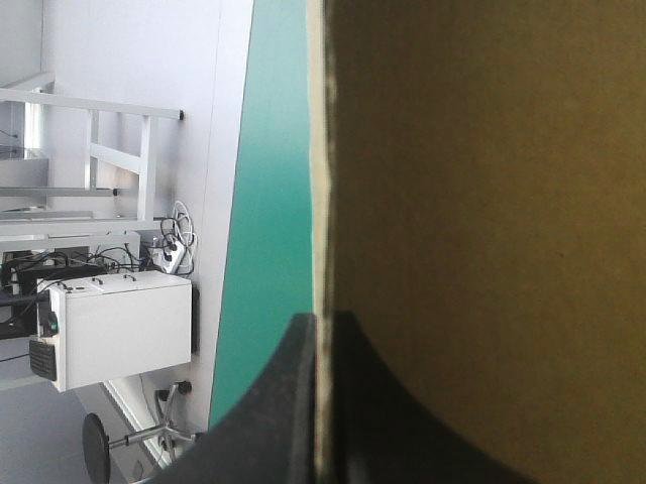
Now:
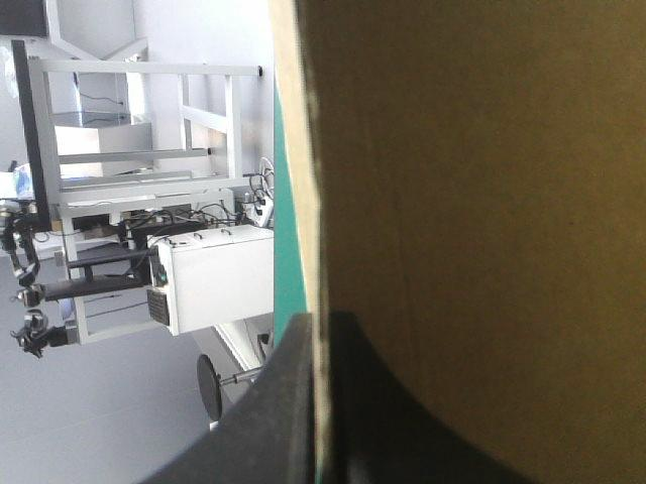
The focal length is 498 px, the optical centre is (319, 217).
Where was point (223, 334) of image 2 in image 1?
[113, 391]
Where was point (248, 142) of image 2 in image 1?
[162, 185]
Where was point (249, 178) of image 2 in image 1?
[160, 222]
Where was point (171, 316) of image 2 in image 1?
[58, 369]
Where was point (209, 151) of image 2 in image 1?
[115, 192]
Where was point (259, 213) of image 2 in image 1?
[169, 259]
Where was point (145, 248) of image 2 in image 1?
[34, 293]
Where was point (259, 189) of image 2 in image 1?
[170, 233]
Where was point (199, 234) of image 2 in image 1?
[98, 279]
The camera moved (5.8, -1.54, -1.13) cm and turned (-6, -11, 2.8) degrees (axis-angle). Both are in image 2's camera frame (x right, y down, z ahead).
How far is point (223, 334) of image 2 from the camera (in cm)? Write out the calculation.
In image 1: (113, 391)
Lens distortion: small
With the camera's turn undone = (113, 391) rotated by (6, 11, -2.8) degrees = (229, 333)
Shift in x = 229 - 223 = 6 px, too small to triangulate
Estimated depth ~ 362.0 cm
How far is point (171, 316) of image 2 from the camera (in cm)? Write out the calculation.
In image 1: (58, 369)
Lens distortion: small
With the camera's turn undone = (58, 369) rotated by (6, 11, -2.8) degrees = (180, 314)
Shift in x = 180 - 171 = 9 px, too small to triangulate
Estimated depth ~ 228.8 cm
